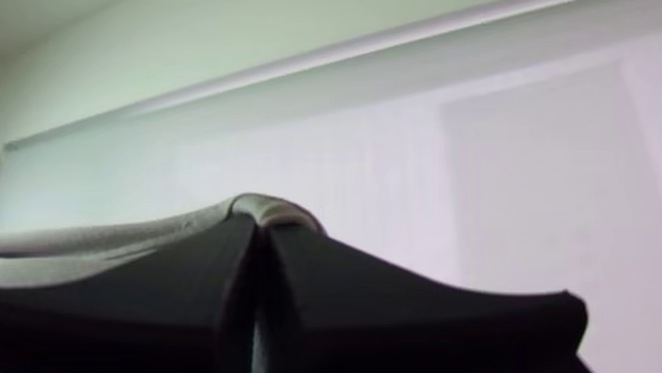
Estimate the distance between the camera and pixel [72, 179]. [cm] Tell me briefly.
It's about 95.5 cm away.
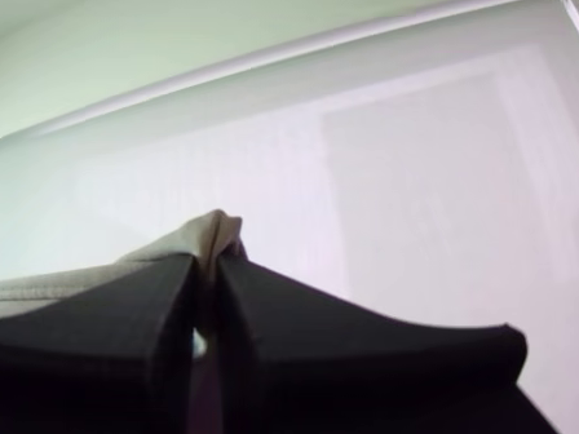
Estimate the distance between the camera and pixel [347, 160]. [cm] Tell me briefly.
It's about 76.7 cm away.
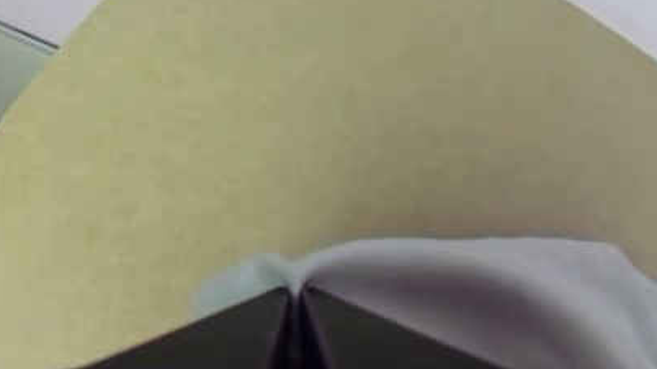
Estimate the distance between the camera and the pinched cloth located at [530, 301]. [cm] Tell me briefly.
It's about 22.5 cm away.
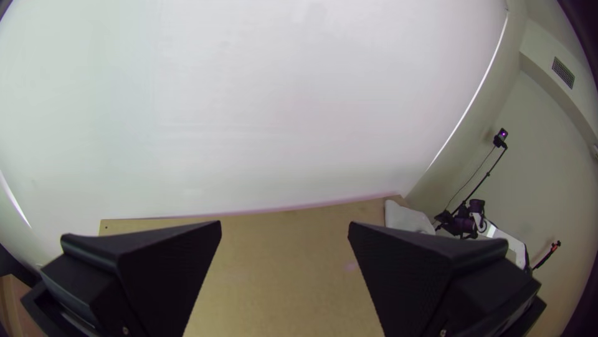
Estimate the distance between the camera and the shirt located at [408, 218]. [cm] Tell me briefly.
It's about 79.5 cm away.
